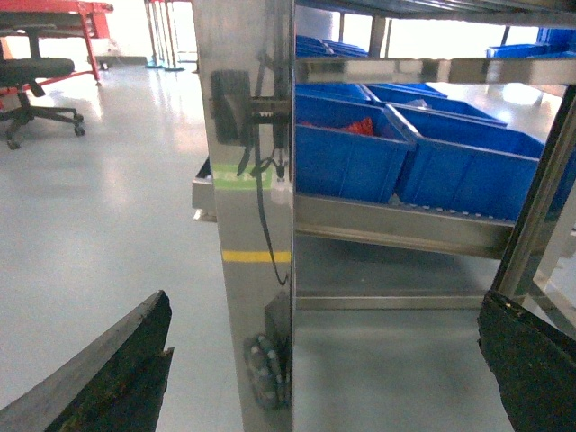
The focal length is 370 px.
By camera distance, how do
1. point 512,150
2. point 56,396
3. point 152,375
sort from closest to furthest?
1. point 56,396
2. point 152,375
3. point 512,150

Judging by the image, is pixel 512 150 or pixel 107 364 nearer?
pixel 107 364

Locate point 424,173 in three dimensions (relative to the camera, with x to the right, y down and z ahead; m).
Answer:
(0.315, -0.124, 0.876)

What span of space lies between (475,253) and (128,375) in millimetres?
989

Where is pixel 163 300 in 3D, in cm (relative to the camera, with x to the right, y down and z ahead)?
(-3.4, 2.0, 9.4)

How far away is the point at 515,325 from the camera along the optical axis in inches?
3.32

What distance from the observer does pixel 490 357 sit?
9.6 cm

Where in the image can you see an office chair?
(35,77)

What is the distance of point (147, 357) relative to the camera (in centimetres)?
8.5

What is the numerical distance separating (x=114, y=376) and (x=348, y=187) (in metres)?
0.843

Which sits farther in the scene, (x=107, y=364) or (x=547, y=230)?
(x=547, y=230)

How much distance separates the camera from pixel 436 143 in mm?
826

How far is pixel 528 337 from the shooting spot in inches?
3.18

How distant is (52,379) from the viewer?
0.067m

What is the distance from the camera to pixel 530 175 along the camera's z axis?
0.868 metres

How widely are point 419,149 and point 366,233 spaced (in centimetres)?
23.4

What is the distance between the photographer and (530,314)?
0.276ft

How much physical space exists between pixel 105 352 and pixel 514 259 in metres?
0.983
